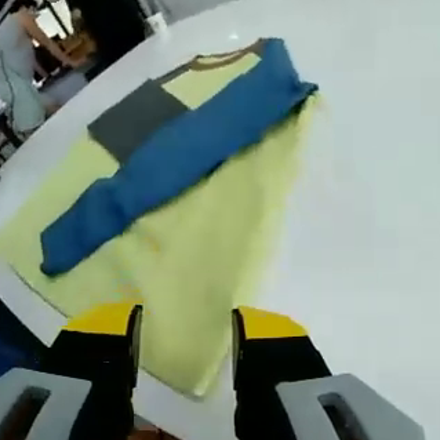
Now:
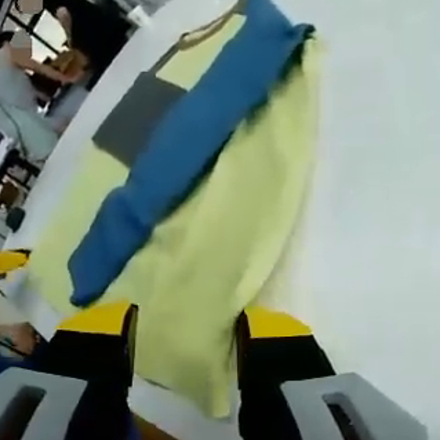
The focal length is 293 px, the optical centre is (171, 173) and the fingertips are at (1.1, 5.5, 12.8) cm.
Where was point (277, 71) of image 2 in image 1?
[277, 117]
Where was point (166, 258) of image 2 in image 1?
[142, 250]
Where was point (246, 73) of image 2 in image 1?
[247, 110]
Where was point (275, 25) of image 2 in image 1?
[284, 75]
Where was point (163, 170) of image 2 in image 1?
[152, 175]
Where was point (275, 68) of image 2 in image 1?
[275, 114]
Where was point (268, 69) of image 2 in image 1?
[268, 113]
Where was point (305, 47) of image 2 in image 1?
[306, 102]
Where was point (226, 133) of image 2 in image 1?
[218, 158]
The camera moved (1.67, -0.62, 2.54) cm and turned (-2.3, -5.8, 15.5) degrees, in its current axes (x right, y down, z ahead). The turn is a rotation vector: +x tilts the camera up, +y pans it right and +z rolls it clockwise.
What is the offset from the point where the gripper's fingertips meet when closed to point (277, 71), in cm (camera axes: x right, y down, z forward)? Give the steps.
In image 1: (277, 117)
Lens distortion: too large to triangulate
Depth ≈ 19.1 cm
Right of the camera ≈ 7.6 cm
Down from the camera ≈ -7.3 cm
From the fingertips = (right, down, depth) - fingertips = (7.6, -7.3, 19.1) - (1.1, 5.5, 12.8) = (6.5, -12.8, 6.3) cm
Between the fingers? no
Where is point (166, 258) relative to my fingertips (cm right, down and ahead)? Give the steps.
In image 1: (142, 250)
Lens distortion: small
Without the rotation = (142, 250) rotated by (2.3, 5.8, -15.5) degrees = (191, 238)
Shift in x = 191 - 166 = 25 px
Pixels from centre = 191 - 171 = 20 px
Depth = (focal length * move right - pixels from centre * move ahead) / shift = (293 * 1.67 - 20 * 2.54) / 25 = (489.31 - 50.8) / 25 = 438.51 / 25 = 17.5 cm
Right of the camera ≈ -0.3 cm
Down from the camera ≈ 5.3 cm
From the fingertips = (right, down, depth) - fingertips = (-0.3, 5.3, 17.5) - (1.1, 5.5, 12.8) = (-1.4, -0.2, 4.7) cm
Between the fingers? no
